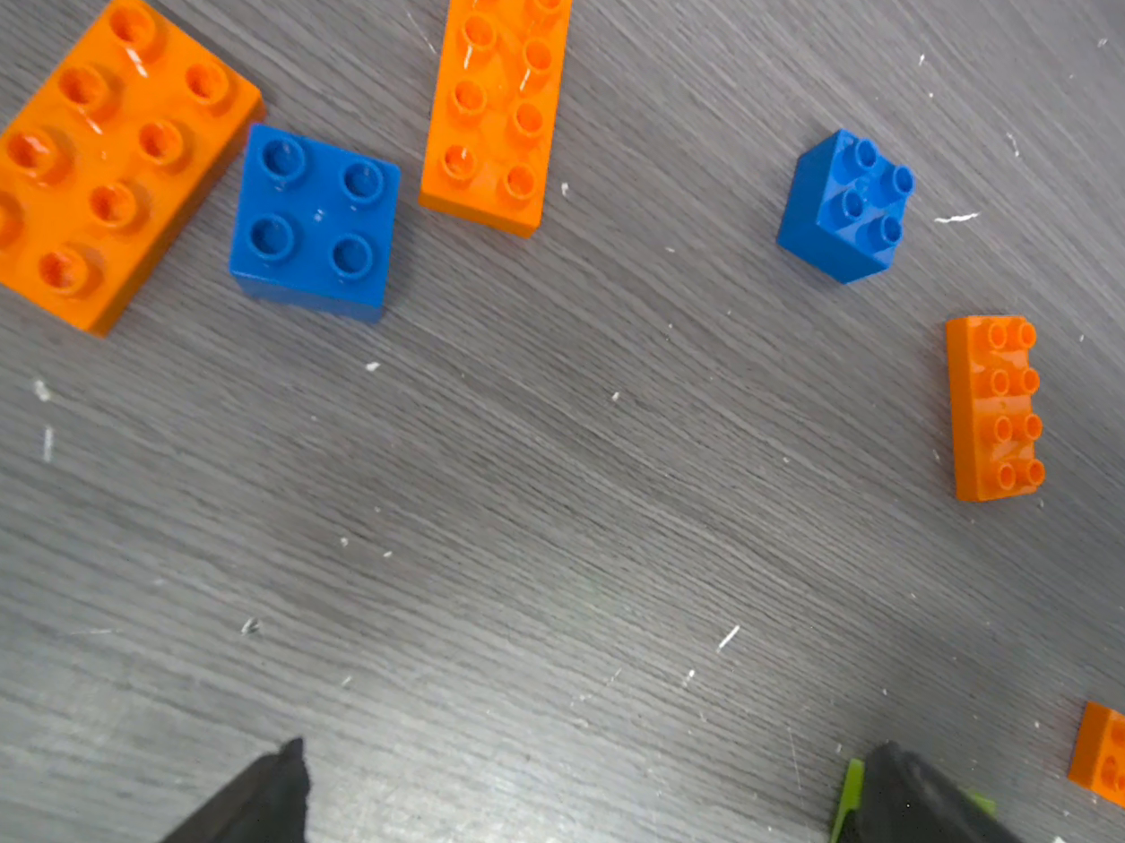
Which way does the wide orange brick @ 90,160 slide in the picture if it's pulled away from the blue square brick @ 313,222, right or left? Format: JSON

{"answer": "left"}

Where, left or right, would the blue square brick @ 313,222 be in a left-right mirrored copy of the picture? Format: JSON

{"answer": "right"}

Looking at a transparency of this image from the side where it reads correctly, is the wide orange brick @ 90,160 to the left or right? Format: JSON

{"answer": "left"}

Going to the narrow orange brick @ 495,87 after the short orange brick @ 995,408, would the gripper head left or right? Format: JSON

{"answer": "left"}

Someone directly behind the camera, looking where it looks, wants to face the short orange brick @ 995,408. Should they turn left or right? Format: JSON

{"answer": "right"}

